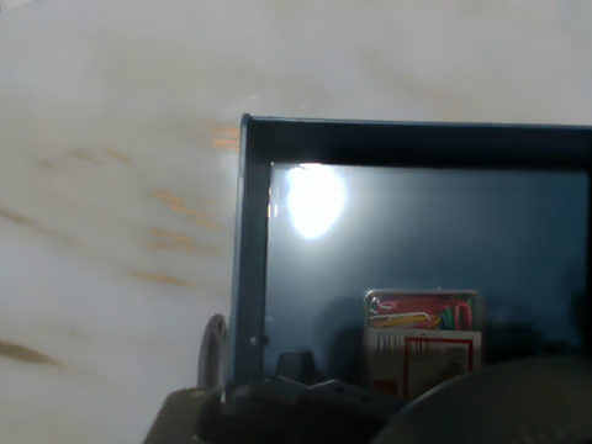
<question>Distance of the small packet at (424, 339) from the lens?
(A) 235 mm (B) 62 mm (C) 121 mm (D) 455 mm</question>
<answer>A</answer>
<question>Does the pulled-out drawer at (289, 247) sit beyond the 500 mm mark from the camera?
(A) No (B) Yes</question>
<answer>A</answer>
<question>Estimate the distance between the camera and pixel (269, 305).
(A) 136 mm (B) 267 mm</question>
<answer>B</answer>
<question>Tell me the distance from the viewpoint to pixel (131, 423).
(A) 56 mm (B) 263 mm (C) 121 mm</question>
<answer>B</answer>
<question>Let me check the distance from the pulled-out drawer at (289, 247) to the small packet at (424, 339).
(A) 77 mm (B) 48 mm</question>
<answer>A</answer>
